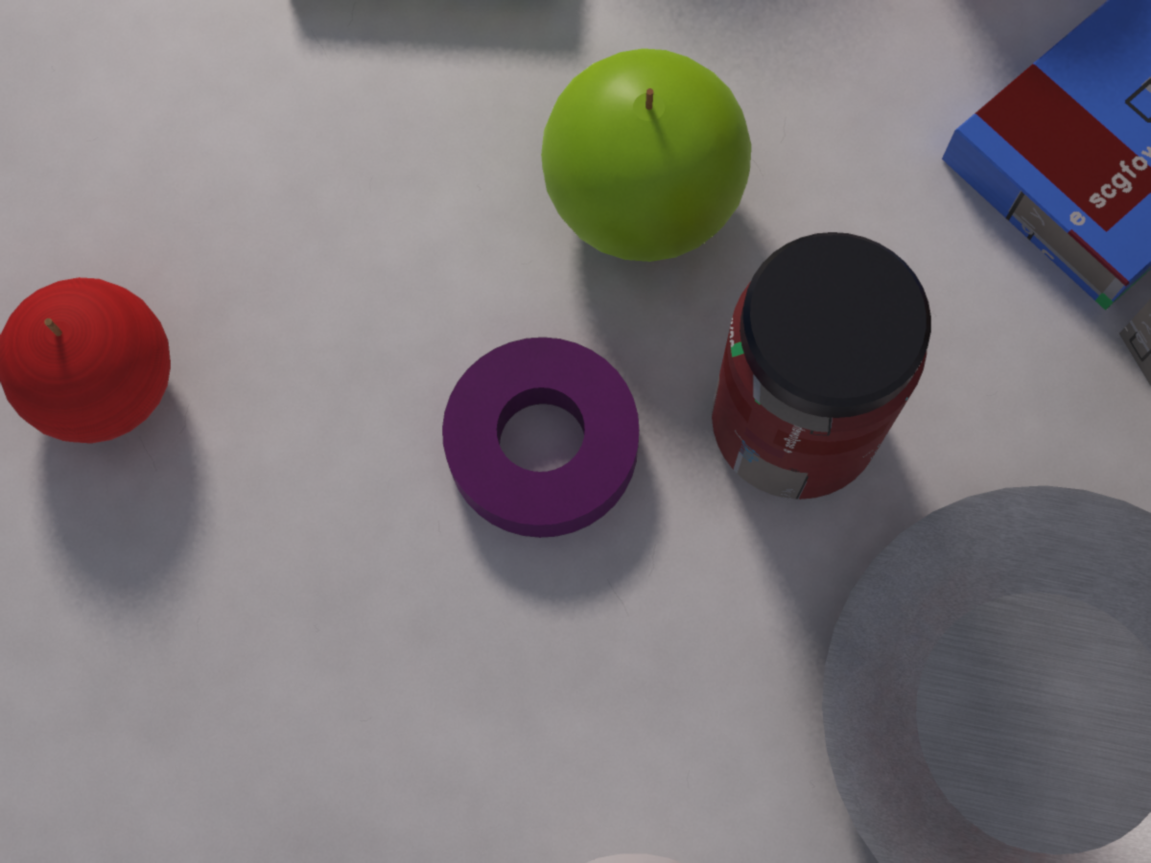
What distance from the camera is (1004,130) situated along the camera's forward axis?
1.844 ft

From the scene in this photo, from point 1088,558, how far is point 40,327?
37.6 cm

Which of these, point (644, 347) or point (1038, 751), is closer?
point (1038, 751)

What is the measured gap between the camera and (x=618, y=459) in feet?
1.741

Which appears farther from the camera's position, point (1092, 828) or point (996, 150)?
point (996, 150)

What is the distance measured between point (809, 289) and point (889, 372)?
0.117ft

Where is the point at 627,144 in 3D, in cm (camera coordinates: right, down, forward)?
(1.8, -10.0, 51.3)

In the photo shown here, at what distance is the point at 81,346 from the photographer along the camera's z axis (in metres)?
0.509

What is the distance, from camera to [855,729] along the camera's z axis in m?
0.503

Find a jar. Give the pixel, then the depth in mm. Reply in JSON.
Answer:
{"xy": [819, 363], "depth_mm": 448}

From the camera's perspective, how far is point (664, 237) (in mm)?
529

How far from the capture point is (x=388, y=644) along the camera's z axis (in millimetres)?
531

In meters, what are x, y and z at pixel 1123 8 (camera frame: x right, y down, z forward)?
(0.214, -0.165, 0.577)

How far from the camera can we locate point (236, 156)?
591mm

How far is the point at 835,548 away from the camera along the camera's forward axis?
0.539 meters

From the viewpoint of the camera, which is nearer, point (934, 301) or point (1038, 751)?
point (1038, 751)

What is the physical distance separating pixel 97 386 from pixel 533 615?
17.2 centimetres

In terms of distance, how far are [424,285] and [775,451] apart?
0.161 meters
